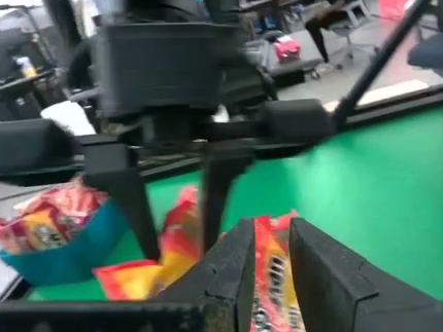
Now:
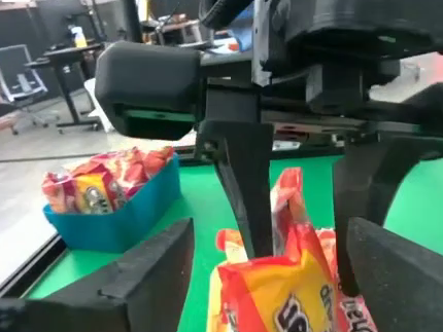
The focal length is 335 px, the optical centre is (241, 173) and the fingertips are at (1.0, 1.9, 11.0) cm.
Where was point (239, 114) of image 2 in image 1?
[113, 159]
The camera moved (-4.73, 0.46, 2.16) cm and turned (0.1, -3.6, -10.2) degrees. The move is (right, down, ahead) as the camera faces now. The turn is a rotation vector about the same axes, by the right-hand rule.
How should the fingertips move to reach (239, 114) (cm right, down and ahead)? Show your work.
Same point in image 1: (113, 159)
Lens distortion: small
Without the rotation = (113, 159) rotated by (-0.1, 3.6, 10.2) degrees = (141, 140)
Parallax in x = 141 - 239 = -98 px
Pixels from centre = 141 - 241 = -100 px
Depth = (focal length * move right - pixels from centre * move ahead) / parallax = (335 * (-4.73) - (-100) * 2.16) / (-98) = (-1584.55 - (-216)) / (-98) = -1368.55 / (-98) = 14.0 cm
Right of the camera = (x - centre x) * depth / focal length = (239 - 241) * 14.0 / 335 = -0.1 cm
Down from the camera = (y - centre y) * depth / focal length = (114 - 173) * 14.0 / 335 = -2.5 cm
From the fingertips = (right, down, depth) - fingertips = (-0.1, -2.5, 14.0) - (1.0, 1.9, 11.0) = (-1.1, -4.4, 3.0) cm
Between the fingers? no
